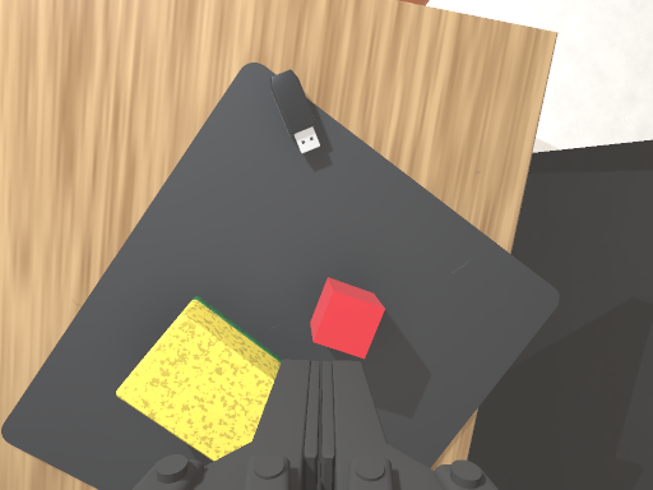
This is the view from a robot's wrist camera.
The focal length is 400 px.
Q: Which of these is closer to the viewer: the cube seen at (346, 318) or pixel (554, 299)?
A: The cube seen at (346, 318)
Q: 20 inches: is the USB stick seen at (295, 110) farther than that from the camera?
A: No
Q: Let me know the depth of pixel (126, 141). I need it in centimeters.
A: 23.7 centimeters
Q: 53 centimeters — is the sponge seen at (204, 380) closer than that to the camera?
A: Yes
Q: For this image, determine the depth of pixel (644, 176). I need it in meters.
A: 0.559 meters
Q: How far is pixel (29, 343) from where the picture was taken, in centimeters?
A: 25.1 centimeters
